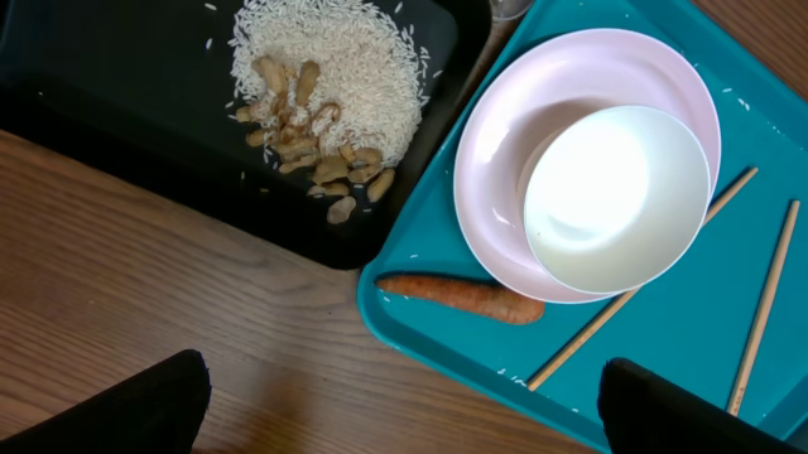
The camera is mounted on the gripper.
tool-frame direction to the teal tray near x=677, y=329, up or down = down
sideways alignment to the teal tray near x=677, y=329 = 0.230 m right
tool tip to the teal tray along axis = 0.201 m
